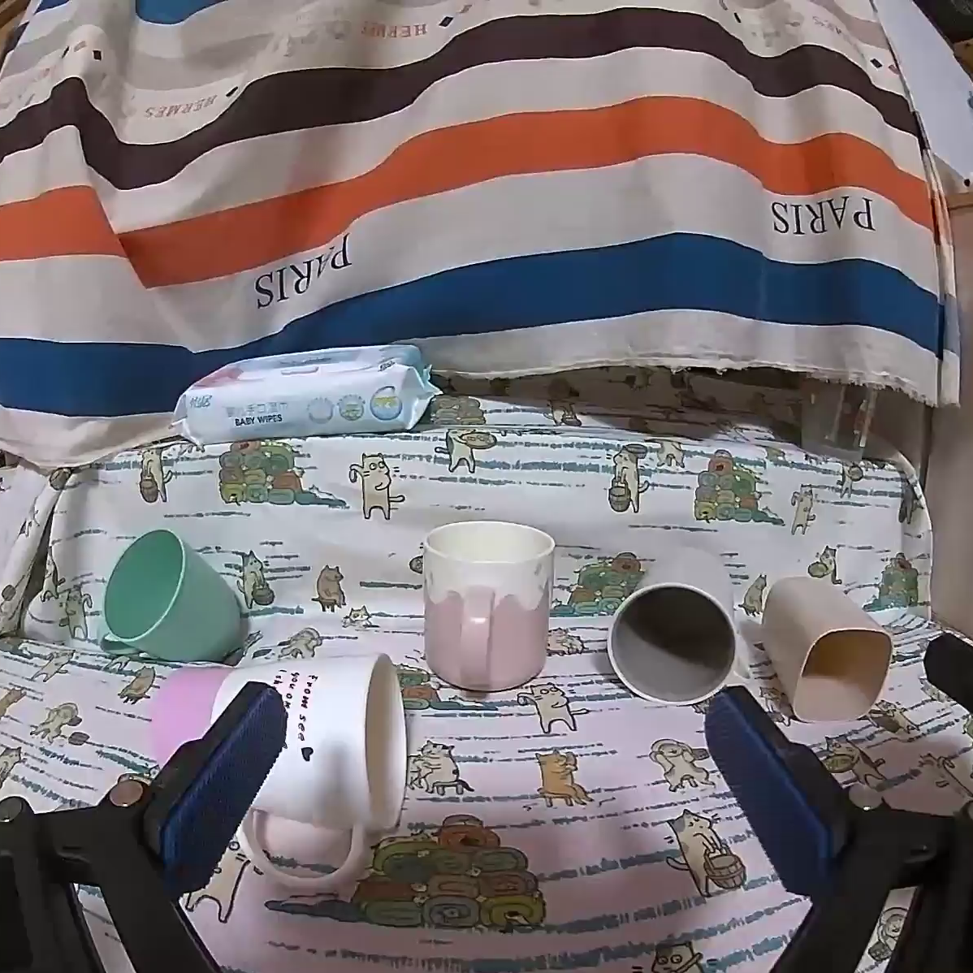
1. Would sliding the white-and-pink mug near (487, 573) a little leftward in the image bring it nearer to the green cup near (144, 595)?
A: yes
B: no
A
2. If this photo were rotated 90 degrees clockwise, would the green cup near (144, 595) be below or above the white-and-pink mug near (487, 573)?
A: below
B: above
B
